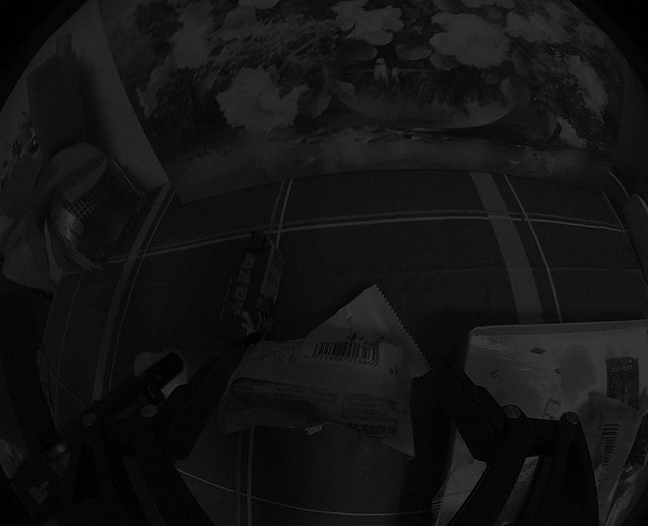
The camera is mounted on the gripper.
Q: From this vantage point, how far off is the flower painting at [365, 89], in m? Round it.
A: 0.16 m
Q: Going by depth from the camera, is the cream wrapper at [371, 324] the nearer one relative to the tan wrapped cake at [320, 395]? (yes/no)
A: No
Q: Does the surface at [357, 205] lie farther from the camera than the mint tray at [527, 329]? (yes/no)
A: Yes
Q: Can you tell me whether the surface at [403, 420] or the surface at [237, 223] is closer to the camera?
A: The surface at [403, 420]
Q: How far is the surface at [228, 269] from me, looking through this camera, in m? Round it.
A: 0.21 m
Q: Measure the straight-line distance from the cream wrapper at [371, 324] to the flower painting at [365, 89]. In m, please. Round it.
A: 0.19 m
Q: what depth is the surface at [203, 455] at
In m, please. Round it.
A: 0.14 m
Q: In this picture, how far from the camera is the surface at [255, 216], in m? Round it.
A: 0.23 m
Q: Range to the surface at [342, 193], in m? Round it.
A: 0.22 m
